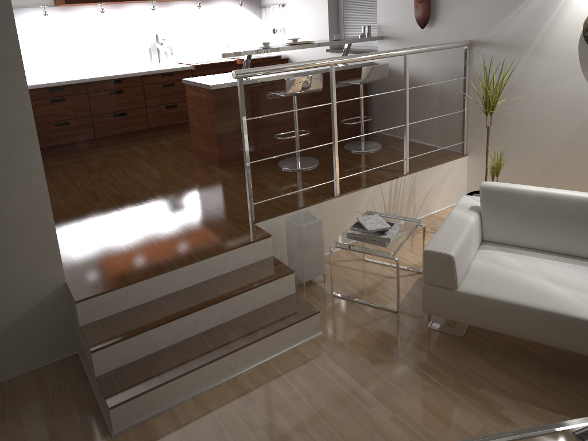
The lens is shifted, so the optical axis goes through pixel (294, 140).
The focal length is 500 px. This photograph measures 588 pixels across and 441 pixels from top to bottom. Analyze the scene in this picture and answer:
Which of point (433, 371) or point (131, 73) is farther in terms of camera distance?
point (131, 73)

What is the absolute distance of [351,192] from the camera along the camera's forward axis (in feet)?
12.9

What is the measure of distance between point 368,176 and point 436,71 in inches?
52.2

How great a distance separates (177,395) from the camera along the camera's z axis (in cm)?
249

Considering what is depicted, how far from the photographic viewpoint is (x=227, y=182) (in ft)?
14.2

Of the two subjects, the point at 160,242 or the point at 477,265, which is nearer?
the point at 477,265

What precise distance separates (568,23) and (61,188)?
4.32 meters

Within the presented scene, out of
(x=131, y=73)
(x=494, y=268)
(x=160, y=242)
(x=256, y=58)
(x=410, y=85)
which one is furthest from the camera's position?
(x=256, y=58)

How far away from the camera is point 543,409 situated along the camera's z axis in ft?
7.64

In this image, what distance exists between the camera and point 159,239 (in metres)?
3.30

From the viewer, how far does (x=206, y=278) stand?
9.99 ft

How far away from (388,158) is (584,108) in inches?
64.9

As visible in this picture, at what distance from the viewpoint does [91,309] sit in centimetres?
268

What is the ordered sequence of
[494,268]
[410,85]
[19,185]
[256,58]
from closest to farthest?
[19,185] → [494,268] → [410,85] → [256,58]

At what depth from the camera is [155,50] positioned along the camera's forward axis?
20.6ft

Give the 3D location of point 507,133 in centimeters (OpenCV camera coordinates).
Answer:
(182, -6, 429)

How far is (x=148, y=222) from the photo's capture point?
11.7ft

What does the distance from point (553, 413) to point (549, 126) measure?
230cm

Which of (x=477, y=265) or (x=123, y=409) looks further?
(x=477, y=265)

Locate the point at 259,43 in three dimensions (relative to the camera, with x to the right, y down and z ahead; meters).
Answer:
(-0.51, -1.41, 7.31)

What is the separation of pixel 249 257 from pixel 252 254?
0.03 m

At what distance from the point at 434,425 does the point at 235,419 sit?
92 cm

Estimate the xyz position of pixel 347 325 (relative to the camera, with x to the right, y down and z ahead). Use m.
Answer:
(0.32, 1.12, 3.03)
